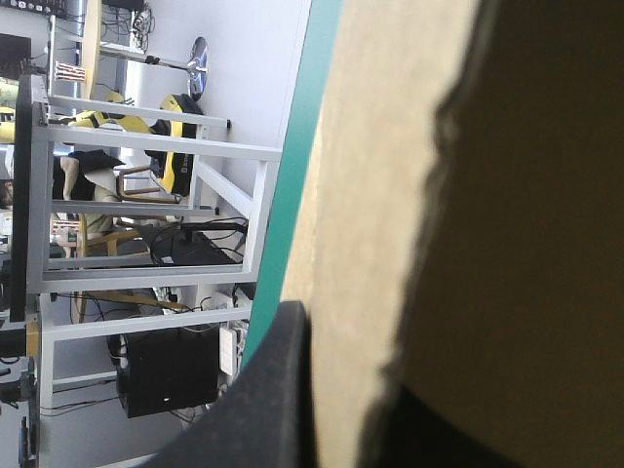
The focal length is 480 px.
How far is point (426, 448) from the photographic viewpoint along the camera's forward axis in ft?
0.198

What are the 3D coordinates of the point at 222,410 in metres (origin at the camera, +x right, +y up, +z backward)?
(-0.013, -0.030, -0.073)

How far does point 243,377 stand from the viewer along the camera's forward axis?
8.3cm

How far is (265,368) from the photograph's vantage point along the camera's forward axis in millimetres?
85

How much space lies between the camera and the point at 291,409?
0.073m

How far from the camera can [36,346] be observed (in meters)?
1.848

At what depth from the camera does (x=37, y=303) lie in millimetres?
1906

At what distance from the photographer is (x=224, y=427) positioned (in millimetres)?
68

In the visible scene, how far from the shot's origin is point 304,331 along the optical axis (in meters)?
0.099

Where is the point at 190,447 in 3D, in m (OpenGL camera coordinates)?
(-0.015, -0.031, -0.063)

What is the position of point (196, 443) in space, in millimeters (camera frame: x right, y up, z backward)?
(-15, -31, -64)

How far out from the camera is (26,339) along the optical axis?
1.831 m
